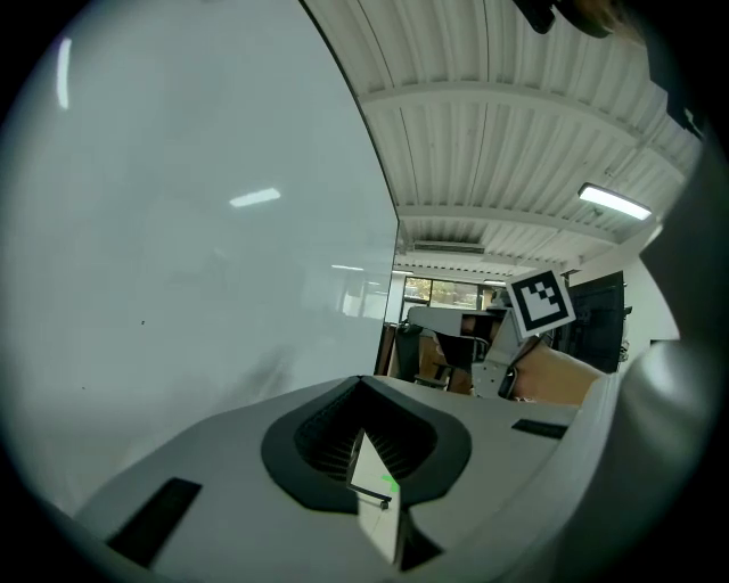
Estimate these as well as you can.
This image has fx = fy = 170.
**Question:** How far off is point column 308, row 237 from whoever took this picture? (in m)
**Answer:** It's roughly 0.266 m from the lens.

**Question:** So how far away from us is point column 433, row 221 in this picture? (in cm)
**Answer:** It's roughly 290.8 cm from the lens.

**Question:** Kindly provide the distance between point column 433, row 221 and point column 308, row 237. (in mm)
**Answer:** Roughly 3194 mm in a straight line.

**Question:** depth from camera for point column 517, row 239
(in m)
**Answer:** About 2.606 m.

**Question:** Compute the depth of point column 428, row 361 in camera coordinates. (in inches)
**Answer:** That's 75.4 in.

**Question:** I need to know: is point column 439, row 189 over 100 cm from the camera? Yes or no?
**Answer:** Yes

